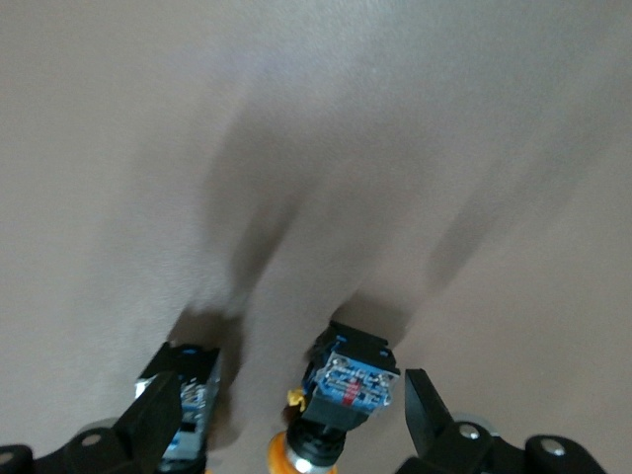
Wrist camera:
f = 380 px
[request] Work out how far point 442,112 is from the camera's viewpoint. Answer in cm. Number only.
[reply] 16.2
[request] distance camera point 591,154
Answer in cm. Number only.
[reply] 16.9
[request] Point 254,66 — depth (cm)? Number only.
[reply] 15.5
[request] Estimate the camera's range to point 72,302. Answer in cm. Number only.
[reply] 18.9
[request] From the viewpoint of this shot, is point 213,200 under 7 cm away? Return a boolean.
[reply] false
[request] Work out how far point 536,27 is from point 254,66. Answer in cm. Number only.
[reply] 11.5
